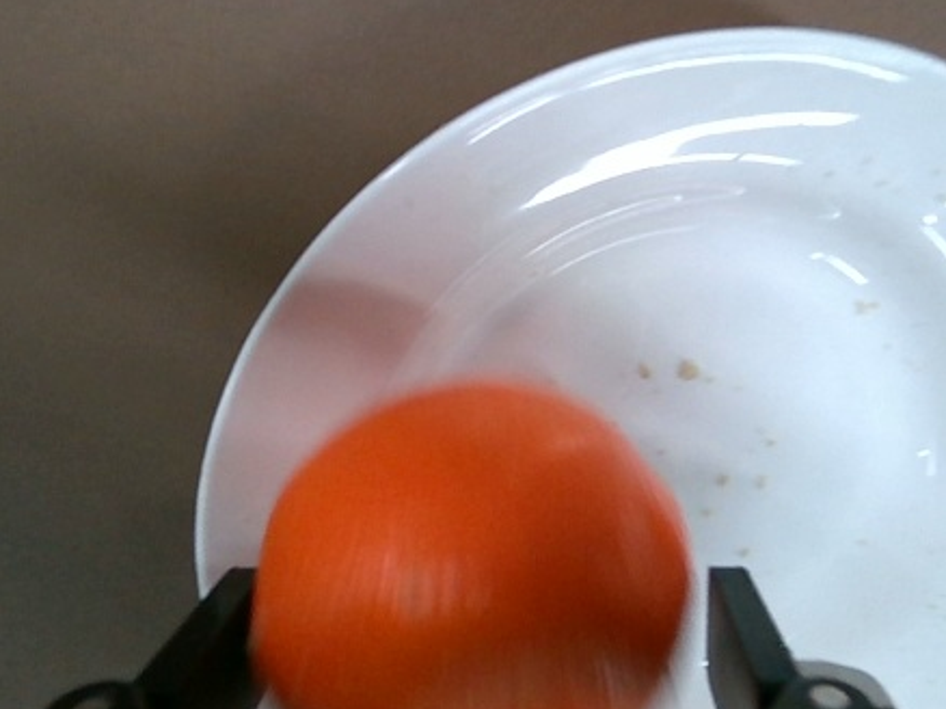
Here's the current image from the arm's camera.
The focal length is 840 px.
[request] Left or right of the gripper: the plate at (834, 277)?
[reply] right
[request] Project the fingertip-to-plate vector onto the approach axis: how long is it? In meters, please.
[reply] 0.040m
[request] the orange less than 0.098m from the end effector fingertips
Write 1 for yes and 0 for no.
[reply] 1
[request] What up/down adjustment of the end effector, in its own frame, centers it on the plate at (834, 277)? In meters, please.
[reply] up: 0.059m
